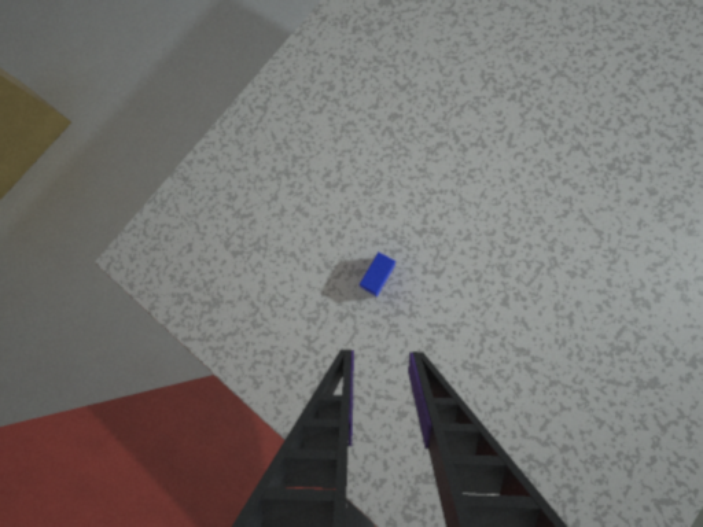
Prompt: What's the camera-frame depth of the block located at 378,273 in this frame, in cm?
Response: Around 36.3 centimeters.

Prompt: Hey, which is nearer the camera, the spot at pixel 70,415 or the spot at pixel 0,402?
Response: The spot at pixel 70,415 is nearer the lens.

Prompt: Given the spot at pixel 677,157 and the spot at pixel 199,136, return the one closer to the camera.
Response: It's the spot at pixel 677,157.

